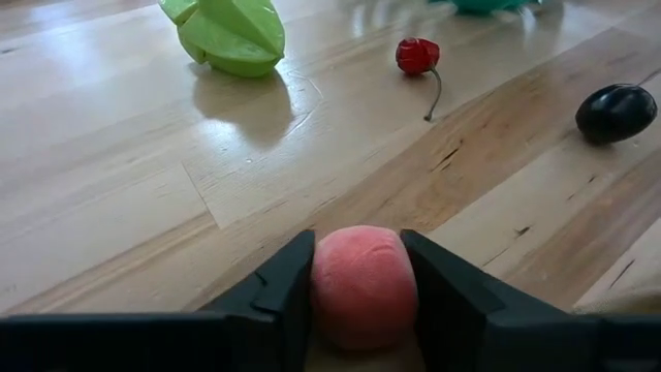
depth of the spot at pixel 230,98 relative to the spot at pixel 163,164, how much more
About 30 millimeters.
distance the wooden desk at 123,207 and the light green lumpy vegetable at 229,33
It comes to 94 millimeters.
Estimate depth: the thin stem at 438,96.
Somewhere near 171 millimeters.
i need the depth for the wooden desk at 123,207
I'd estimate 129 millimeters.
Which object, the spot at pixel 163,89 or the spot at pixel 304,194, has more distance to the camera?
It would be the spot at pixel 163,89.
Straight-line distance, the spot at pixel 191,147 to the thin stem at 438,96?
Around 123 millimeters.
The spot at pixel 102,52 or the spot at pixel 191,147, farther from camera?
The spot at pixel 102,52 is further.
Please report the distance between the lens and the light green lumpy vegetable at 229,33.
Approximately 161 millimeters.
